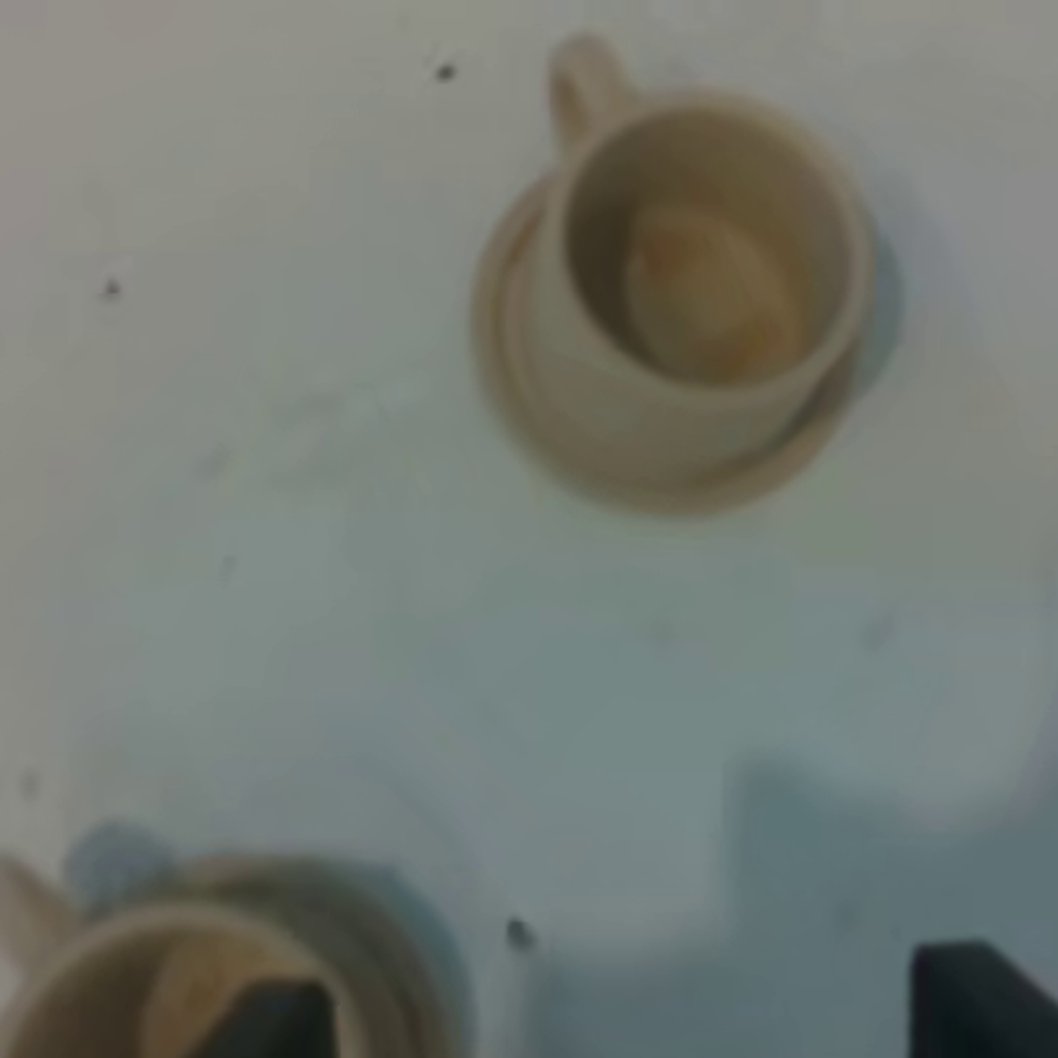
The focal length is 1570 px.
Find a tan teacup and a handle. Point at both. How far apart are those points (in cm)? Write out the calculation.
Tan teacup: at (674, 289), depth ≈ 30.3 cm
Handle: at (30, 917), depth ≈ 26.8 cm
Gap across the image ≈ 16.0 cm
Depth gap = 30.3 - 26.8 = 3.5 cm
Total distance = √(gap across the image² + depth gap²) = √(16.0² + 3.5²) = 16.4 cm
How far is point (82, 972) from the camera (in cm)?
24.3
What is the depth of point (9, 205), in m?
0.298
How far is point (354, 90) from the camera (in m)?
0.309
